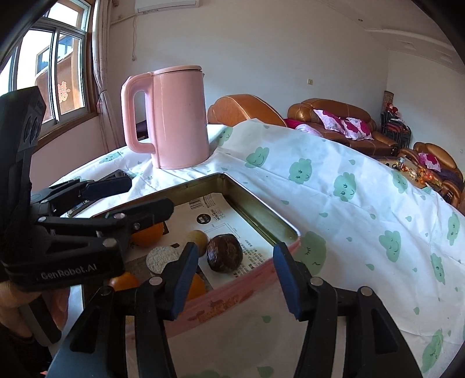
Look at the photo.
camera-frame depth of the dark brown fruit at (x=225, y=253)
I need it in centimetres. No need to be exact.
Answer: I'd say 16 cm.
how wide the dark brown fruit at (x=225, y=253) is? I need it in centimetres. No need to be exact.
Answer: roughly 4 cm
